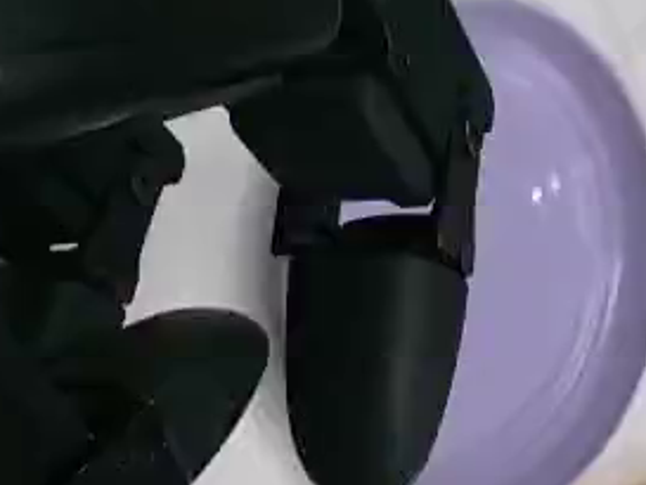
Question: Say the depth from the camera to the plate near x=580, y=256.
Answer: 0.389 m

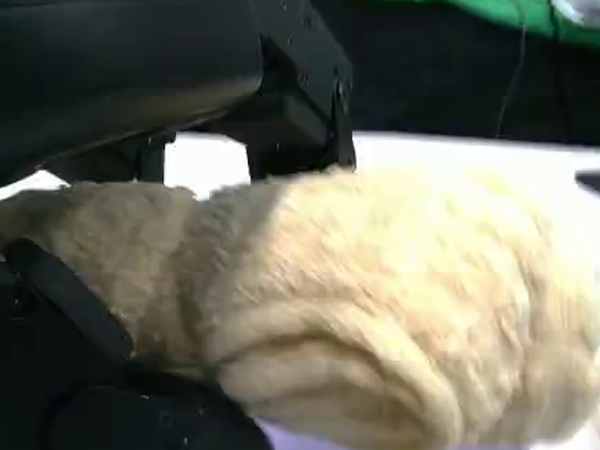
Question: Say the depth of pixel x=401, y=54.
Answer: 0.711 m

